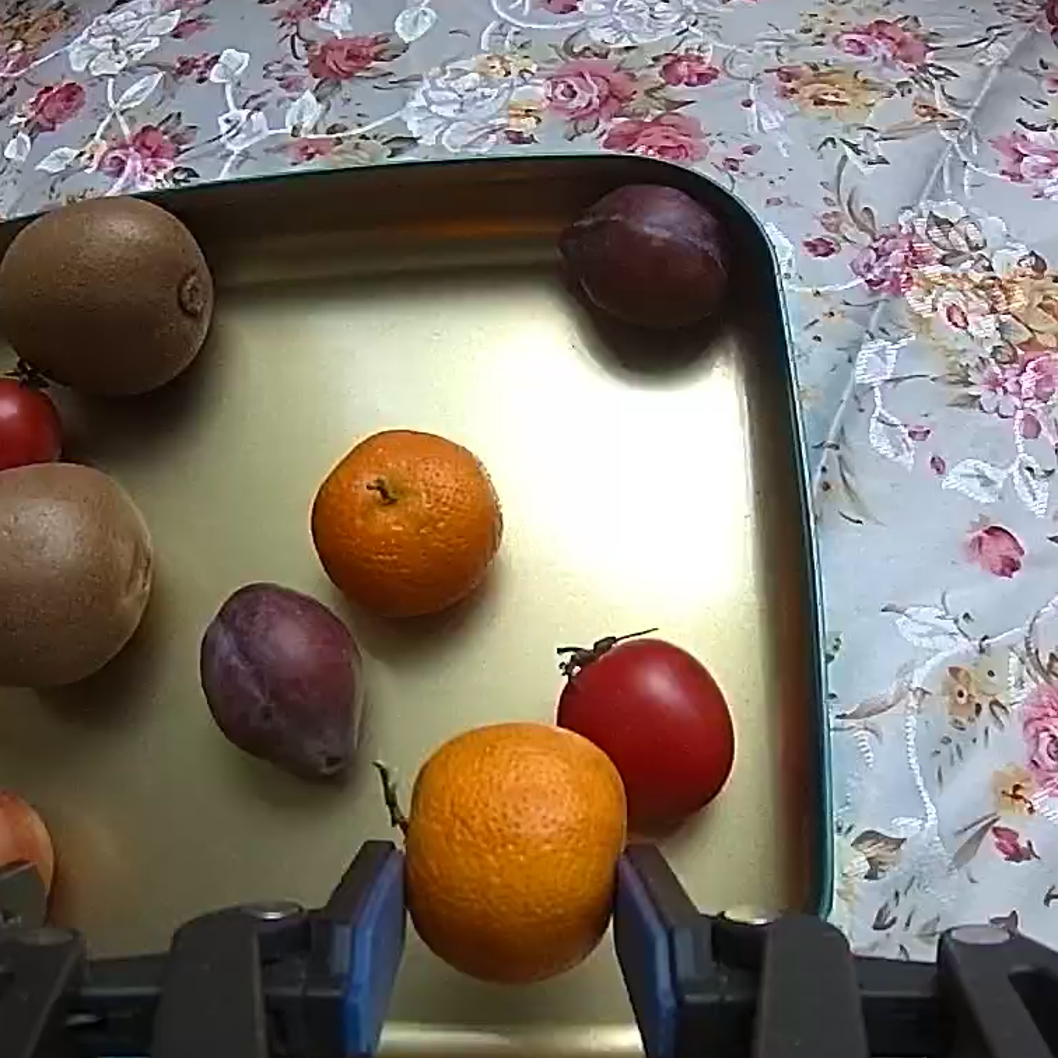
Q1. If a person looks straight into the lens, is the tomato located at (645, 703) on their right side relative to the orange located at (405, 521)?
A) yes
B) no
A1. B

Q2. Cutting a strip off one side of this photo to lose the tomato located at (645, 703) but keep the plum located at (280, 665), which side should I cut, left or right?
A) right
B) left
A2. A

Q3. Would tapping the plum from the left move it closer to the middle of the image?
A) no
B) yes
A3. B

